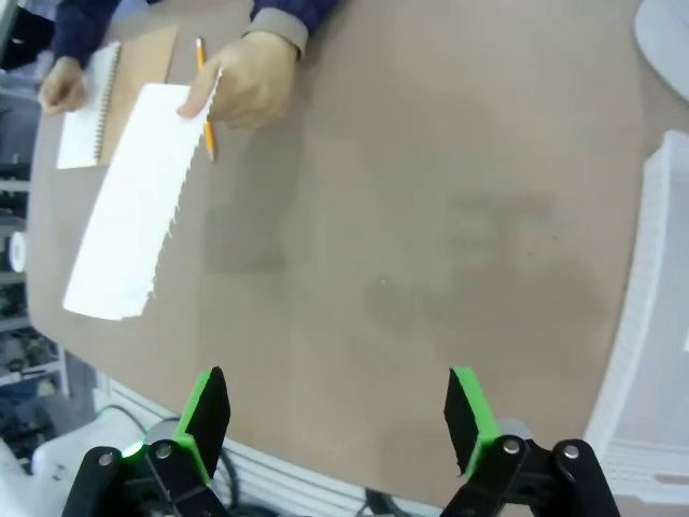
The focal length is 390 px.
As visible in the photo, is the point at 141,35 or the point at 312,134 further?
the point at 141,35

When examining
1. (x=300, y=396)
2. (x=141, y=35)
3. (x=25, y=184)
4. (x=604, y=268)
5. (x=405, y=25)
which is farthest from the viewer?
(x=25, y=184)

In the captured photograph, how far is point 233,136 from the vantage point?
1.356 ft

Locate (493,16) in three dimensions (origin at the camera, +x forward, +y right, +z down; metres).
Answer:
(0.307, 0.144, -0.244)

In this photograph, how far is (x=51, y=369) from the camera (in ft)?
6.20

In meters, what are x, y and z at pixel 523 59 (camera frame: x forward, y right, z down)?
(0.301, 0.166, -0.193)

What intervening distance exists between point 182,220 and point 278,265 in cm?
14.7

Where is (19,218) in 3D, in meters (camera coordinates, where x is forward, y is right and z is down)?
(1.848, -2.061, -0.314)

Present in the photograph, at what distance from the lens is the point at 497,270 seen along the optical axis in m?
0.33

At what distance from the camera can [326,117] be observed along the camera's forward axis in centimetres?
37.3

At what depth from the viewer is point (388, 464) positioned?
0.37m

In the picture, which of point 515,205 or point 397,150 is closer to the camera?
point 515,205

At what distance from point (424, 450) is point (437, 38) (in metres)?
0.41

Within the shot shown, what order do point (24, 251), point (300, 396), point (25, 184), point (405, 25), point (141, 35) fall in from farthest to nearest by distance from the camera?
point (25, 184) → point (24, 251) → point (141, 35) → point (300, 396) → point (405, 25)

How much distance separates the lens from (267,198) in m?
0.40

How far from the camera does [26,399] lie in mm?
1834

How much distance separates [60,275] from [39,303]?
131mm

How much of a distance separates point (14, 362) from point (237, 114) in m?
2.80

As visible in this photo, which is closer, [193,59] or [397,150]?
[397,150]

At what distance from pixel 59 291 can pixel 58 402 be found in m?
2.18

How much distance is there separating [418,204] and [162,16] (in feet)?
1.56

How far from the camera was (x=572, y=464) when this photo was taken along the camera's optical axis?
0.08 metres

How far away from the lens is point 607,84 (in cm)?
27.4
